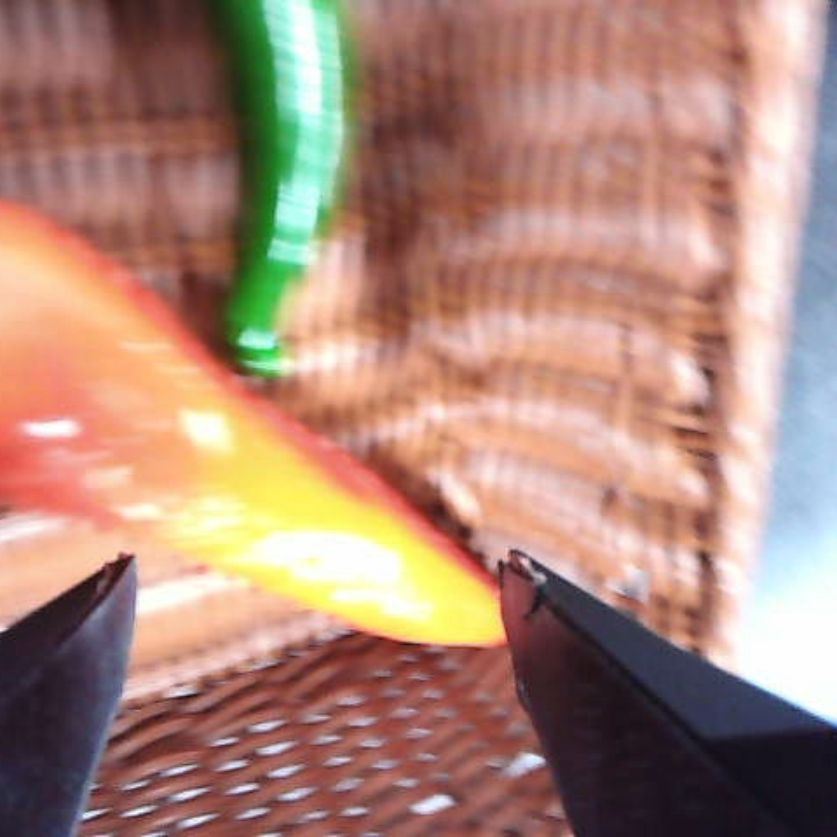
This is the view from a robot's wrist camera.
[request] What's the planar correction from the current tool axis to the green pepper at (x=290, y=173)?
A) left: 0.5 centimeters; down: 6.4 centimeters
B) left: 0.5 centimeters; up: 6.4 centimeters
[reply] B
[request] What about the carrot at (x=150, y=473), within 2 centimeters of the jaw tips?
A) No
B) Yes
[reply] A
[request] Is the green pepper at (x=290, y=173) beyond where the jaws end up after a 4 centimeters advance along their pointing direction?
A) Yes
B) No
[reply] B
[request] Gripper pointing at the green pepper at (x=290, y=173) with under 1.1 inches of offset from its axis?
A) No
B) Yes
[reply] A
